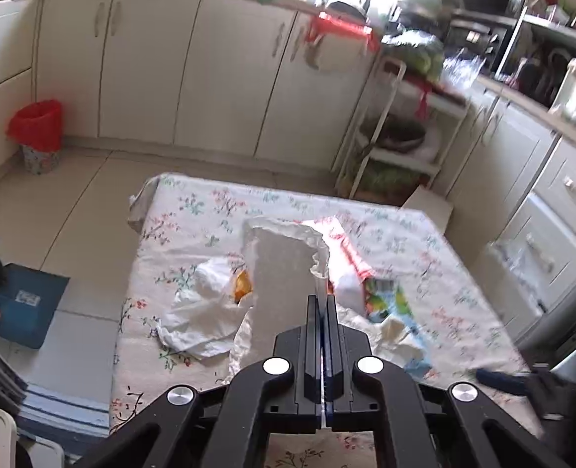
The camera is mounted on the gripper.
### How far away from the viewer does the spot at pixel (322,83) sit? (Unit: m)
1.126 m

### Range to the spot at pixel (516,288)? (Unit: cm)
73.3 cm

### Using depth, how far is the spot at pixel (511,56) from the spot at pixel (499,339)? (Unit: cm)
131.5 cm

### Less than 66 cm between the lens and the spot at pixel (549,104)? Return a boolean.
false

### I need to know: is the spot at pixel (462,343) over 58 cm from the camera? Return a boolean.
false

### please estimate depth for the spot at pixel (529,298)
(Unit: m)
0.689 m

